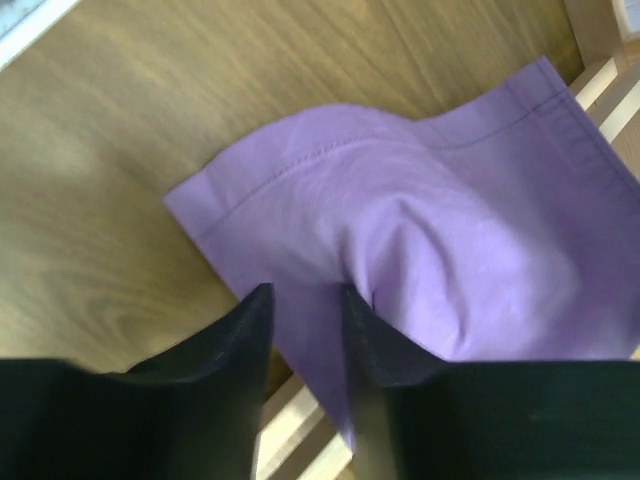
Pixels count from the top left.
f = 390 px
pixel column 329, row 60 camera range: 167 mm
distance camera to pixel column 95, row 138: 131 mm
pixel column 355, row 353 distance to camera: 90 mm
